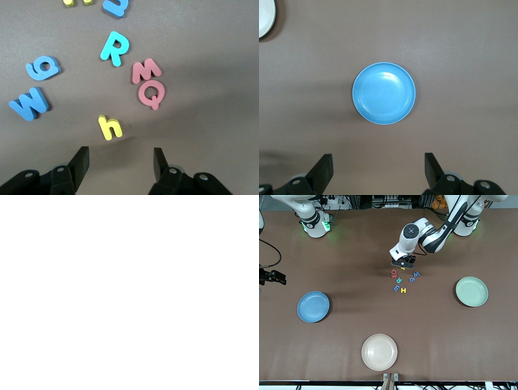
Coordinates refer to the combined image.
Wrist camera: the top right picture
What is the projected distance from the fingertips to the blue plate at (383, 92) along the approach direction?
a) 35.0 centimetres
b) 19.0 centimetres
a
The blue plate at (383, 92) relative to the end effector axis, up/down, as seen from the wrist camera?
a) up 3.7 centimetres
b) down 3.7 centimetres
a
